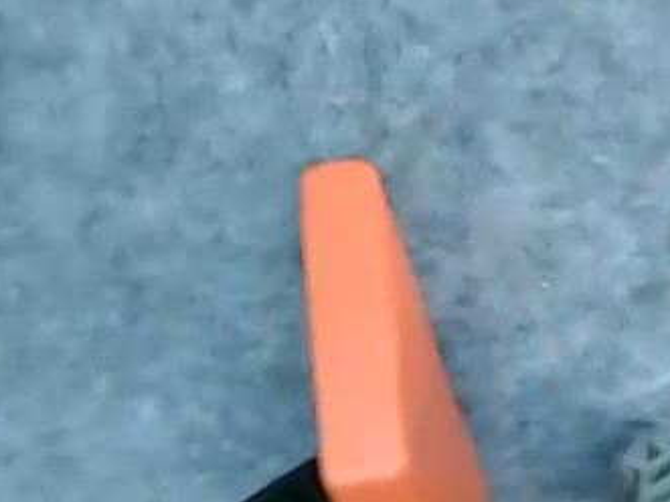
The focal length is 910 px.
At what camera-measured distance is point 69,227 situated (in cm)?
10.3

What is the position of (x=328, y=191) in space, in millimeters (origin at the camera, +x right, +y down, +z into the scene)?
(-1, -6, 94)

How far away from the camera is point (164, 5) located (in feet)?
0.30

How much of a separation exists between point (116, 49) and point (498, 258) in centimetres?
4.5

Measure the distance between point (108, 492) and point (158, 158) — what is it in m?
0.05

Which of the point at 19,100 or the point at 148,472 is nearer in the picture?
the point at 19,100

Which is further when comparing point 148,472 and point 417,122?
point 148,472

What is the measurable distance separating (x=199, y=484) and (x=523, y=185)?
56mm

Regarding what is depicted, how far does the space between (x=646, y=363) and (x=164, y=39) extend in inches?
2.57

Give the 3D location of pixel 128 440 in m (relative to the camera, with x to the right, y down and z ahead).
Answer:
(-0.025, 0.023, 0.115)

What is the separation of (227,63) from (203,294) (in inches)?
1.05

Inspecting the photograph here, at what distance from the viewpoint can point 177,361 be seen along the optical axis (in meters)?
0.11

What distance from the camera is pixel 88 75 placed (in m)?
0.10

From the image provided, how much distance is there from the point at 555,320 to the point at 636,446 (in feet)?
0.07

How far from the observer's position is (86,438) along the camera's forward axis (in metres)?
0.12

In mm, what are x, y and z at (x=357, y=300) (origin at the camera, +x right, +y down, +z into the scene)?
(2, 5, 88)

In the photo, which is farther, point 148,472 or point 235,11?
point 148,472

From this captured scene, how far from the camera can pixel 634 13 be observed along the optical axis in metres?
0.09

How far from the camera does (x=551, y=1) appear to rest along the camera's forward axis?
89mm

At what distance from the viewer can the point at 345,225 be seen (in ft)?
0.30

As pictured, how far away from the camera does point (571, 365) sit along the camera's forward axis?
4.24 inches
